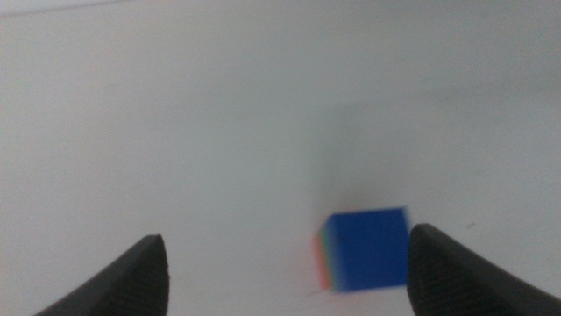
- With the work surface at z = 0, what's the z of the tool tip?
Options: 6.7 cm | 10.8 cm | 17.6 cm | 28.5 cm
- 28.5 cm
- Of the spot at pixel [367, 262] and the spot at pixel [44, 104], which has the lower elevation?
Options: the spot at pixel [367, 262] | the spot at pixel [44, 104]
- the spot at pixel [44, 104]
